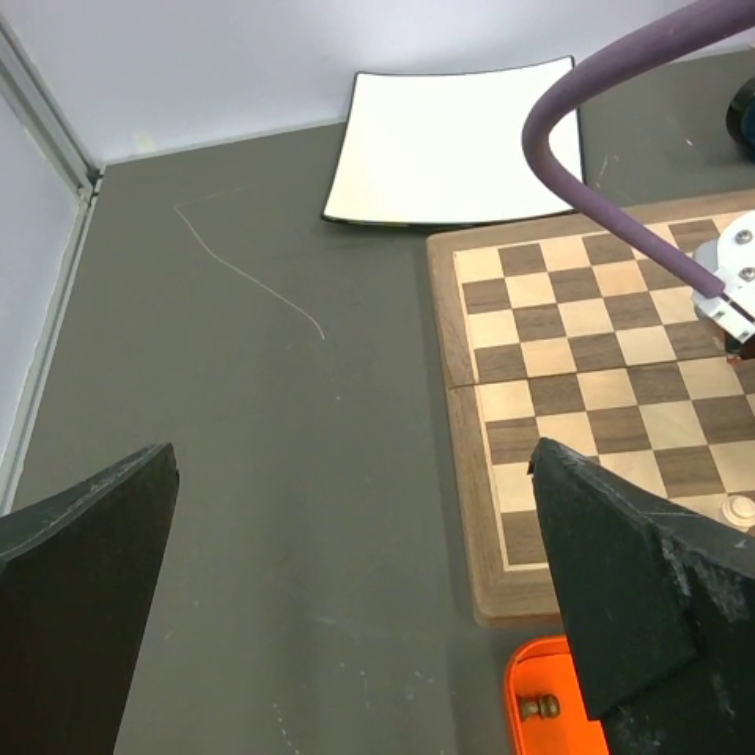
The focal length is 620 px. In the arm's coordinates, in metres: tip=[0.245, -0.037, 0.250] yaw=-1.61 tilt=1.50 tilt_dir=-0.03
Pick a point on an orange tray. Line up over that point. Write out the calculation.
Orange tray: pixel (540, 669)
Spot straight below the gripper: (425, 661)
Error right in the image ≈ 0.059 m
Error up in the image ≈ -0.007 m
Image right, in the arm's axes = (cos(yaw), sin(yaw)) = (cos(-1.61), sin(-1.61)) = (-0.039, -0.999)
Image up, in the arm's axes = (-sin(yaw), cos(yaw)) = (0.999, -0.039)
Move = error right × image right + error up × image up = 0.059 × (-0.039, -0.999) + (-0.007) × (0.999, -0.039) = (-0.009, -0.059) m
Target = tip + move = (0.245, -0.037) + (-0.009, -0.059) = (0.236, -0.096) m
Distance to move = √((-0.009)² + (-0.059)²) = 0.060 m
Already lined up (within 0.02 m)? 0.060 ≥ 0.02, so no
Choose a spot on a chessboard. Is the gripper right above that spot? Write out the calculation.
Chessboard: pixel (576, 345)
Spot straight below the gripper: (425, 661)
Error right in the image ≈ 0.112 m
Error up in the image ≈ 0.183 m
Image right, in the arm's axes = (cos(yaw), sin(yaw)) = (cos(-1.61), sin(-1.61)) = (-0.039, -0.999)
Image up, in the arm's axes = (-sin(yaw), cos(yaw)) = (0.999, -0.039)
Move = error right × image right + error up × image up = 0.112 × (-0.039, -0.999) + 0.183 × (0.999, -0.039) = (0.178, -0.119) m
Target = tip + move = (0.245, -0.037) + (0.178, -0.119) = (0.423, -0.156) m
Distance to move = √(0.178² + (-0.119)²) = 0.214 m
Lined up (within 0.02 m)? 0.214 ≥ 0.02, so no
